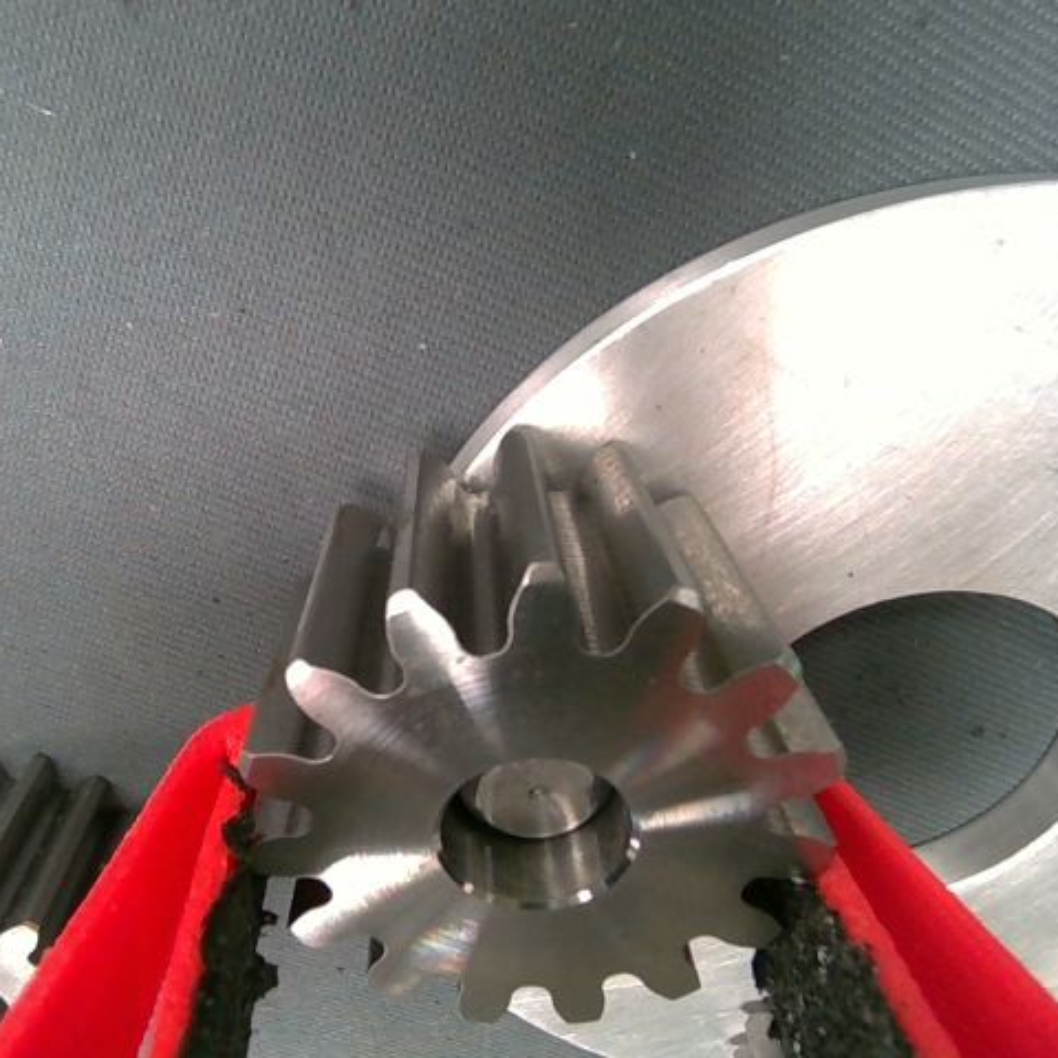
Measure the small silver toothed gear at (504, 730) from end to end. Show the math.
Actual span ≈ 5.6 cm
Endpoints: (367, 512), (671, 995)
Apparent span = √((671 - 367)² + (995 - 512)²) = 571 px
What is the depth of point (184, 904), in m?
0.066
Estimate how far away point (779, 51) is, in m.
0.079
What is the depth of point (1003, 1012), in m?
0.059
